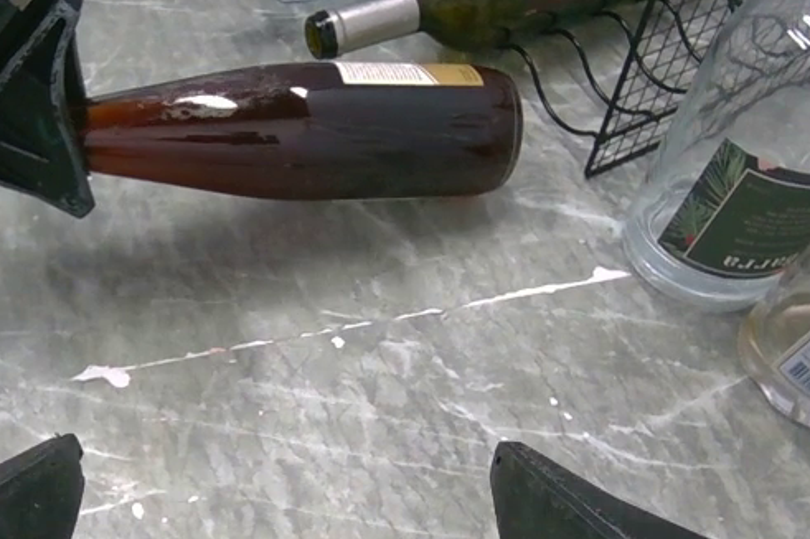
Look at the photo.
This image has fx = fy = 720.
The horizontal direction the black cap near 324,33 must move in the image to reach the wine bottle near 469,10 is right.
For the dark brown bottle near 304,129 to get to the wine bottle near 469,10, it must be dragged across the image to the right.
The vertical direction in the picture that takes the dark brown bottle near 304,129 to the wine bottle near 469,10 is up.
